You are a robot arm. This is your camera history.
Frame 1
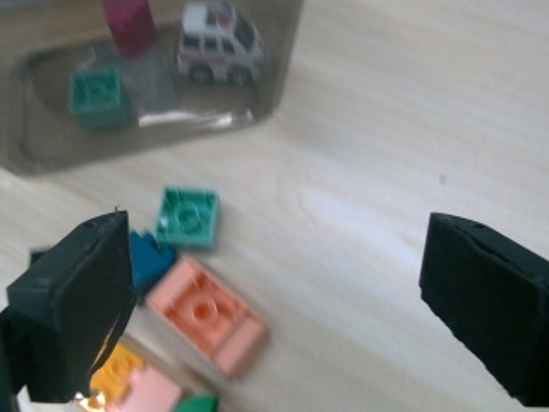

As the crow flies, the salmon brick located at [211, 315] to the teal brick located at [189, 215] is 5.8cm.
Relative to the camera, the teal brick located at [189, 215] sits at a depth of 21.2cm.
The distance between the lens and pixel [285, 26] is 18.9cm.
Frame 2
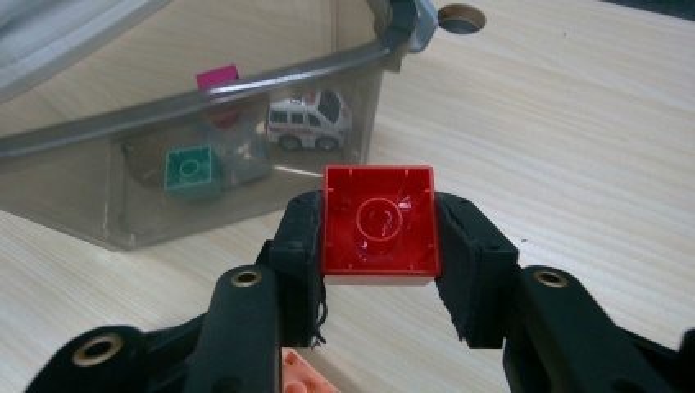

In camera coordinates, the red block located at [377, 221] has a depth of 10.6cm.
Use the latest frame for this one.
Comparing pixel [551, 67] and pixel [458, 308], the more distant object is pixel [551, 67].
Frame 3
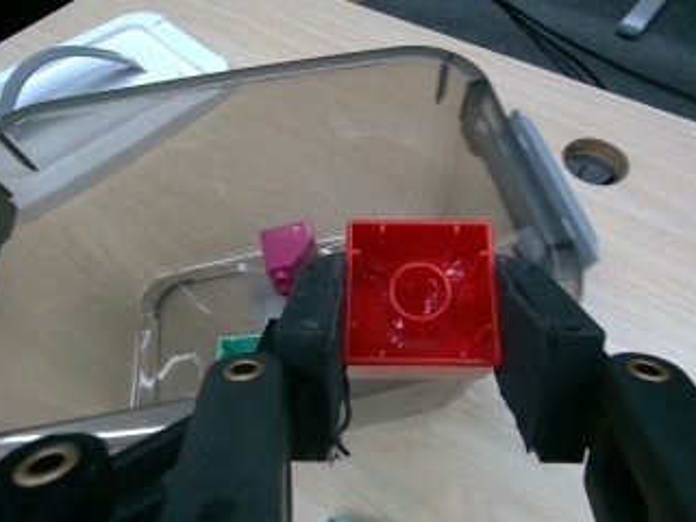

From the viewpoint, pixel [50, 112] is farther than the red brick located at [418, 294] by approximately 11.8cm.
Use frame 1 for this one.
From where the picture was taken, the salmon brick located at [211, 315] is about 18.6cm away.
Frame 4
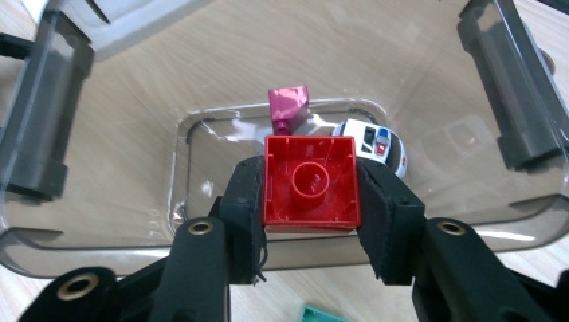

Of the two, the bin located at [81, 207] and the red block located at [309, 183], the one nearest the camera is the red block.
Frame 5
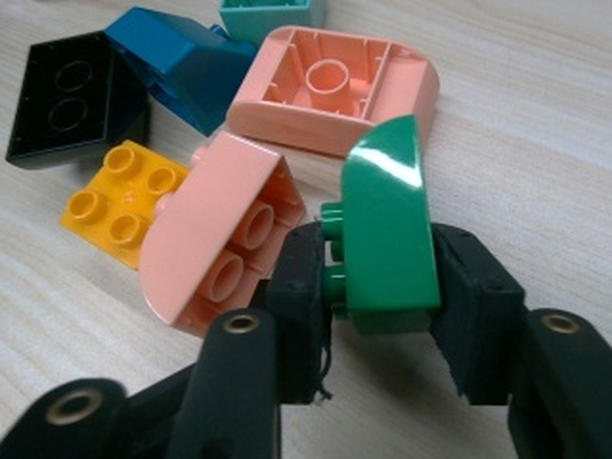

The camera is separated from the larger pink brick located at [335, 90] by 12.1cm.
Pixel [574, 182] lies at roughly 11.9cm from the camera.
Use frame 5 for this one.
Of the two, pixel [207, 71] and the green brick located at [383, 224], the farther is pixel [207, 71].
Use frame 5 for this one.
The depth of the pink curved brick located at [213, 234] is 9.7cm.
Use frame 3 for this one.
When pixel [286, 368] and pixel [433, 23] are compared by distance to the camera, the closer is pixel [286, 368].
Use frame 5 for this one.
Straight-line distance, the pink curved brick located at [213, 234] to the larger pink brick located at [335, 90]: 5.6cm.
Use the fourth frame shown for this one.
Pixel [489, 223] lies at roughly 10.8cm from the camera.
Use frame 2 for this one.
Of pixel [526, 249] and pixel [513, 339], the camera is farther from pixel [526, 249].
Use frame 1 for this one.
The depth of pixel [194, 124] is 24.1cm.
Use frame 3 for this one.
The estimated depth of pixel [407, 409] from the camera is 25.4cm.
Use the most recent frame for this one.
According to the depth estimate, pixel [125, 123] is 13.9cm from the camera.
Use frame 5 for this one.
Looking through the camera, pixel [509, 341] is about 6.8cm away.
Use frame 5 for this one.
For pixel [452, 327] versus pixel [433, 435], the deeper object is pixel [433, 435].
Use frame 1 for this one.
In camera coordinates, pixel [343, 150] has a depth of 25.6cm.
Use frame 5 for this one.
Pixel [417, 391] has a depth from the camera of 10.5cm.
